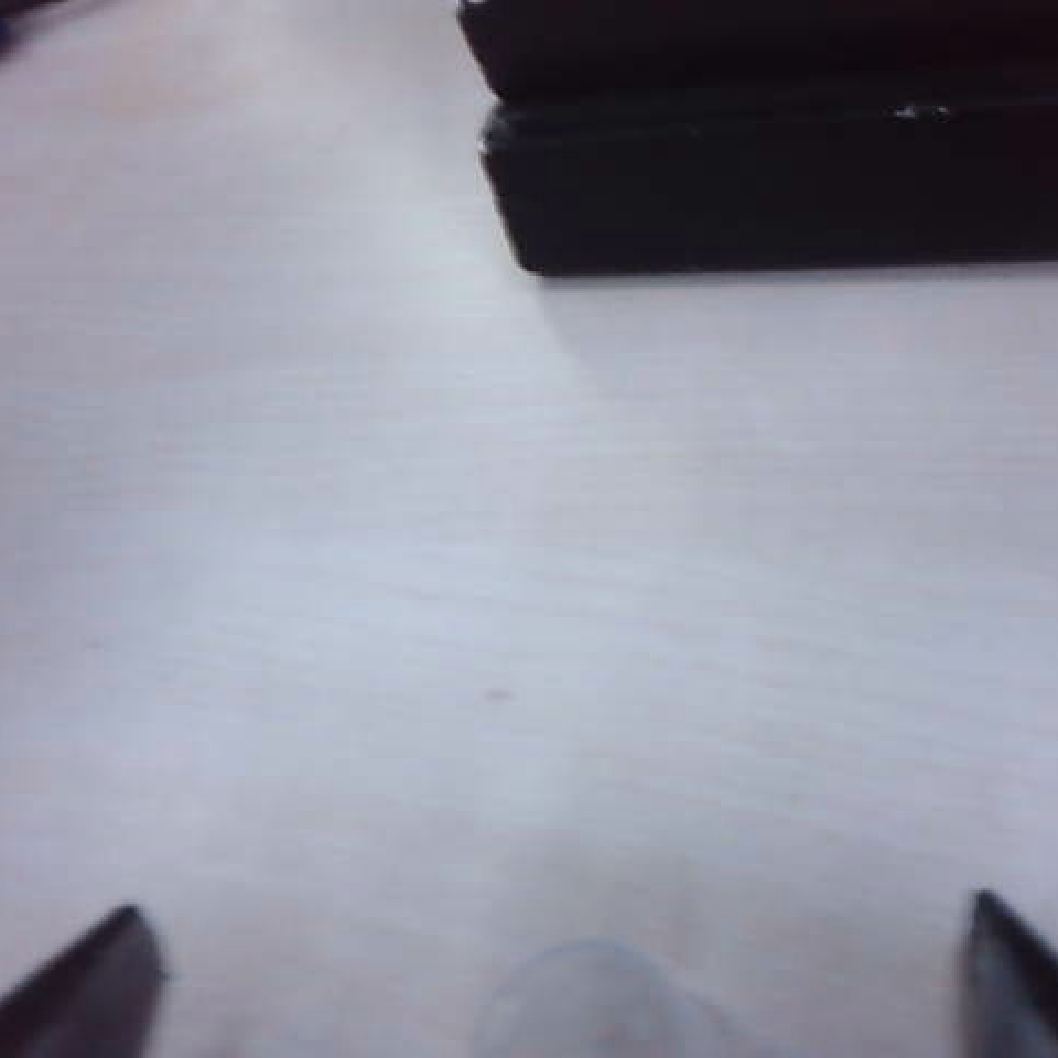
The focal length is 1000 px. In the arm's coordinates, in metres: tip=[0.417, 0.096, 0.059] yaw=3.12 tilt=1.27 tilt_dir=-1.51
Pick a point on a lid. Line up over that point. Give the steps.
Lid: at (589, 1003)
Where the gripper would land: (632, 985)
Offset right in the picture ~ -0.005 m
Offset up in the picture ~ -0.001 m
Picture right, in the arm's axes = (cos(yaw), sin(yaw)) = (cos(3.12), sin(3.12)) = (-1.000, 0.022)
Picture up, in the arm's axes = (-sin(yaw), cos(yaw)) = (-0.022, -1.000)
Move = offset right * picture right + offset up * picture up = -0.005 * (-1.000, 0.022) + (-0.001) * (-0.022, -1.000) = (0.005, 0.001) m
Target = tip + move = (0.417, 0.096) + (0.005, 0.001) = (0.422, 0.097) m
Length of the move = sqrt(0.005**2 + 0.001**2) = 0.005 m
Lined up before the move (within 0.02 m)? 0.005 < 0.02, so yes
